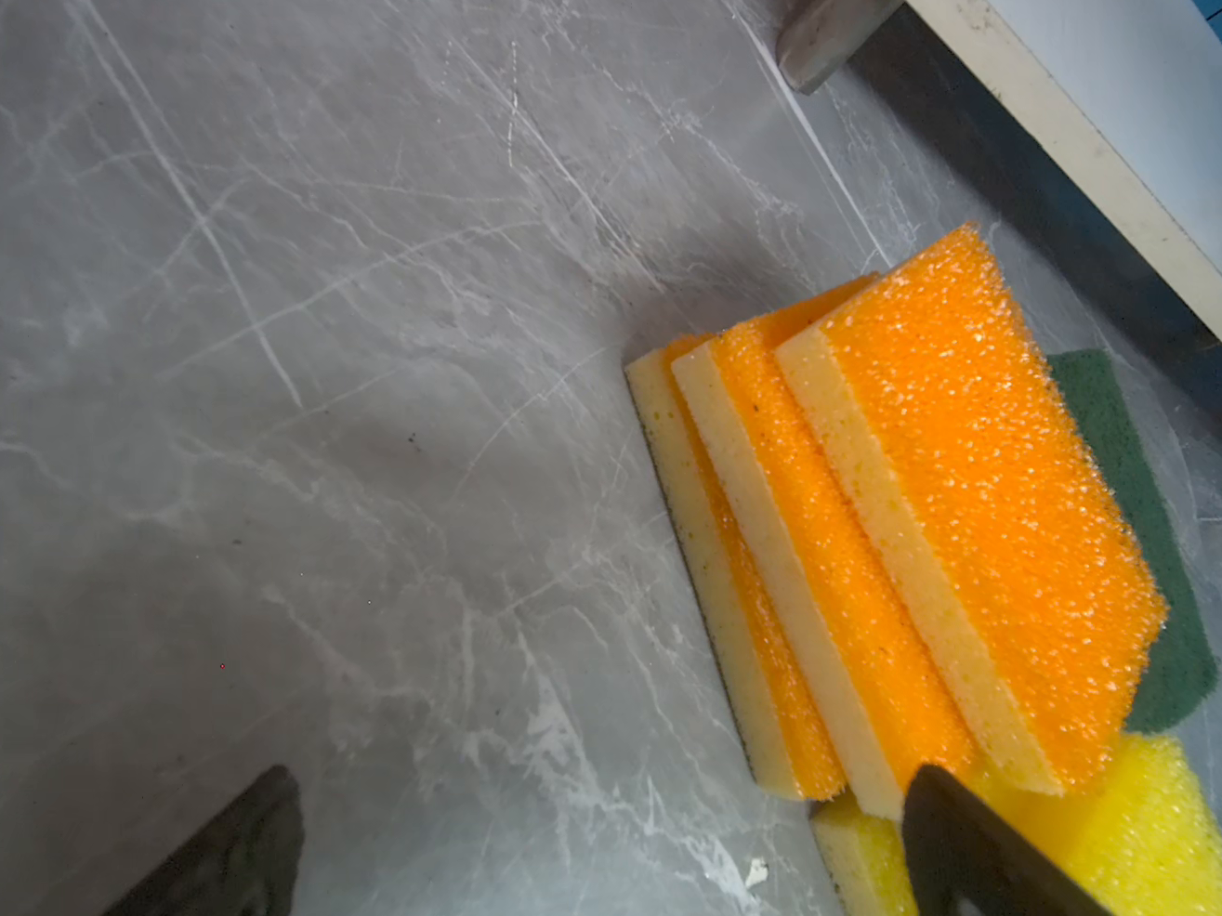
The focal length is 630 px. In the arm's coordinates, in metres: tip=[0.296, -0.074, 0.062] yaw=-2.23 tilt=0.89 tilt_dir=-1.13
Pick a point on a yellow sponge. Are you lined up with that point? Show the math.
Yellow sponge: at (1139, 844)
Going straight down, the gripper lands at: (483, 762)
Gap right in the picture ~ 0.132 m
Gap up in the picture ~ -0.017 m
Picture right, in the arm's axes = (cos(yaw), sin(yaw)) = (cos(-2.23), sin(-2.23)) = (-0.612, -0.790)
Picture up, in the arm's axes = (-sin(yaw), cos(yaw)) = (0.790, -0.612)
Move = gap right * picture right + gap up * picture up = 0.132 * (-0.612, -0.790) + (-0.017) * (0.790, -0.612) = (-0.094, -0.094) m
New position = tip + move = (0.296, -0.074) + (-0.094, -0.094) = (0.202, -0.168) m
Distance to move = sqrt((-0.094)**2 + (-0.094)**2) = 0.133 m
Lined up (within 0.02 m)? 0.133 >= 0.02, so no
